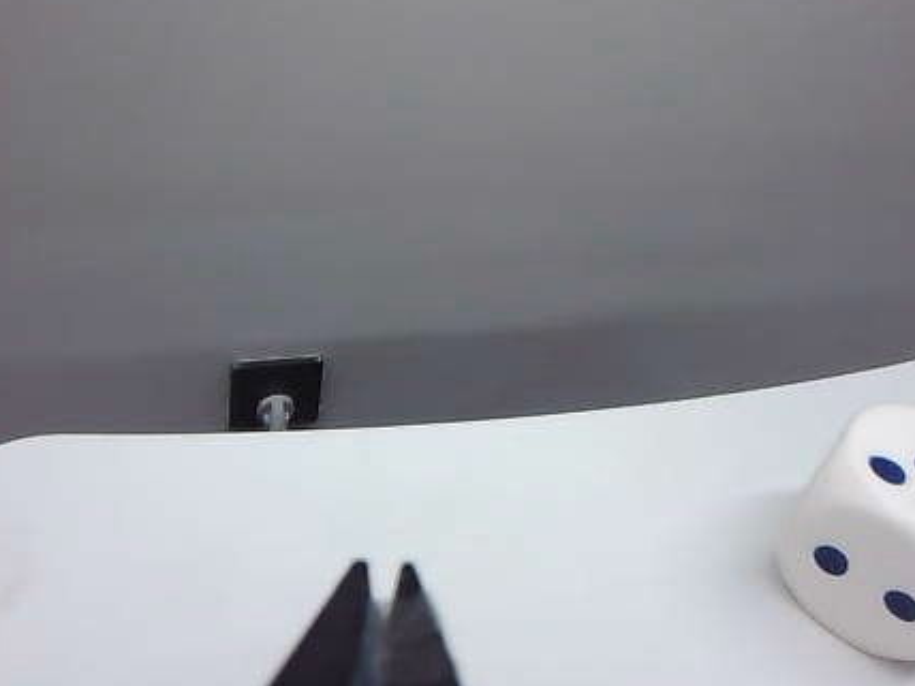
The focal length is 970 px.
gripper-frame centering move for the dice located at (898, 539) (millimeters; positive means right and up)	[183, -234]
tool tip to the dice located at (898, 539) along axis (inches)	8.8
